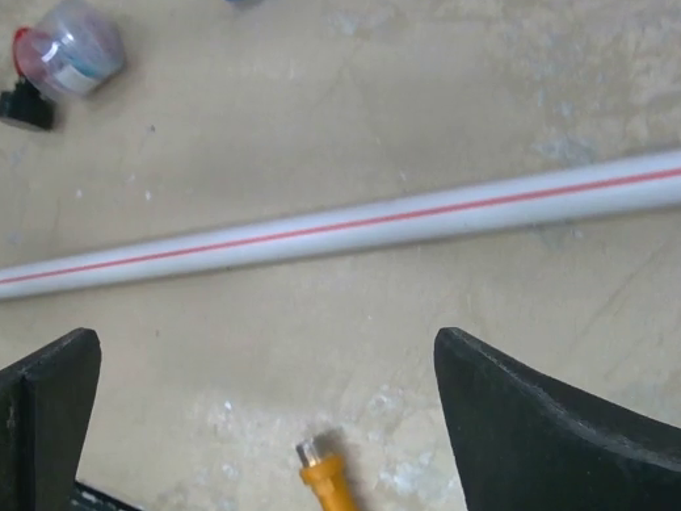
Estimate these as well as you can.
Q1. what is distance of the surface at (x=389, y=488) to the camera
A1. 33.5 centimetres.

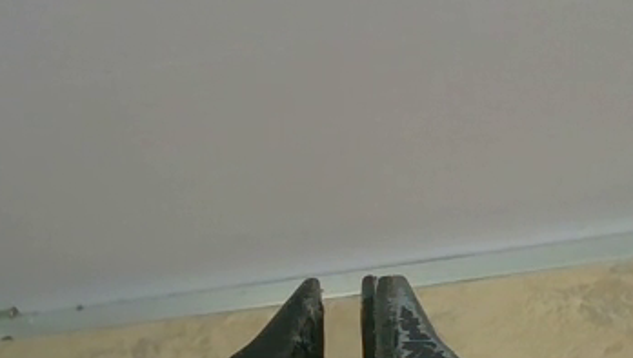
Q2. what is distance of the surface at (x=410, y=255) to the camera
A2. 59.5 centimetres.

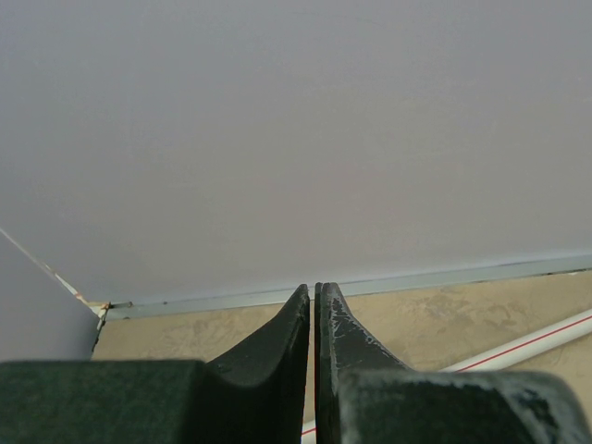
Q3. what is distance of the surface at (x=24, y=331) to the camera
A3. 54.5 centimetres.

